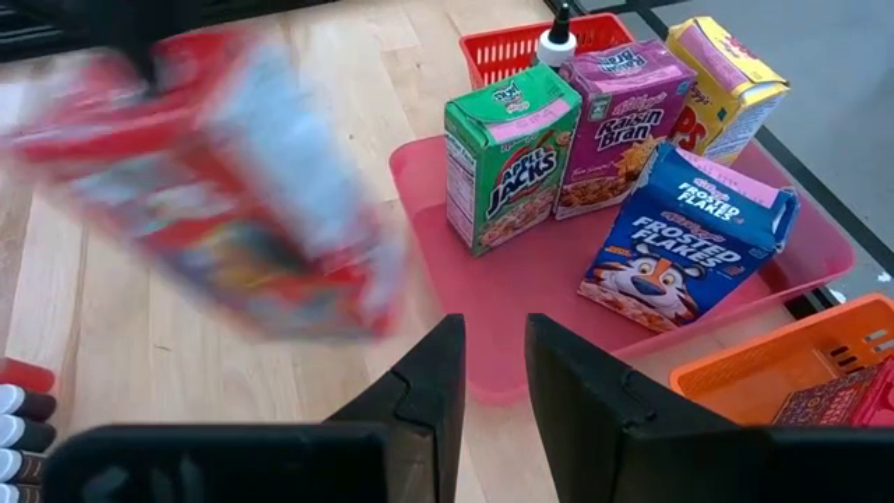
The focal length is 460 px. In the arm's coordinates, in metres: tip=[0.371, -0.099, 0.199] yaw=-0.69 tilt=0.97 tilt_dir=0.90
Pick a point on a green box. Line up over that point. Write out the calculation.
Green box: pixel (510, 123)
Spot straight below the gripper: (475, 474)
Offset right in the image: about 0.022 m
Offset up in the image: about 0.161 m
Image right, in the arm's axes = (cos(yaw), sin(yaw)) = (cos(-0.69), sin(-0.69)) = (0.771, -0.637)
Image up, in the arm's axes = (-sin(yaw), cos(yaw)) = (0.637, 0.771)
Move = offset right * image right + offset up * image up = 0.022 * (0.771, -0.637) + 0.161 * (0.637, 0.771) = (0.120, 0.110) m
New position = tip + move = (0.371, -0.099) + (0.120, 0.110) = (0.491, 0.011) m
Length of the move = sqrt(0.120^2 + 0.110^2) = 0.163 m
Lined up to begin with (within 0.02 m)? 0.163 >= 0.02, so no
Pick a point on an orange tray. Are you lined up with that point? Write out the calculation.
Orange tray: pixel (741, 382)
Spot straight below the gripper: (475, 474)
Offset right in the image: about 0.173 m
Offset up in the image: about 0.054 m
Image right, in the arm's axes = (cos(yaw), sin(yaw)) = (cos(-0.69), sin(-0.69)) = (0.771, -0.637)
Image up, in the arm's axes = (-sin(yaw), cos(yaw)) = (0.637, 0.771)
Move = offset right * image right + offset up * image up = 0.173 * (0.771, -0.637) + 0.054 * (0.637, 0.771) = (0.168, -0.069) m
New position = tip + move = (0.371, -0.099) + (0.168, -0.069) = (0.539, -0.168) m
Length of the move = sqrt(0.168^2 + (-0.069)^2) = 0.182 m
Lined up (within 0.02 m)? 0.182 >= 0.02, so no
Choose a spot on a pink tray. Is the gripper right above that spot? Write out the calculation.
Pink tray: pixel (482, 285)
Spot straight below the gripper: (475, 474)
Offset right in the image: about 0.009 m
Offset up in the image: about 0.126 m
Image right, in the arm's axes = (cos(yaw), sin(yaw)) = (cos(-0.69), sin(-0.69)) = (0.771, -0.637)
Image up, in the arm's axes = (-sin(yaw), cos(yaw)) = (0.637, 0.771)
Move = offset right * image right + offset up * image up = 0.009 * (0.771, -0.637) + 0.126 * (0.637, 0.771) = (0.087, 0.091) m
New position = tip + move = (0.371, -0.099) + (0.087, 0.091) = (0.458, -0.008) m
Length of the move = sqrt(0.087^2 + 0.091^2) = 0.126 m
Lined up (within 0.02 m)? 0.126 >= 0.02, so no
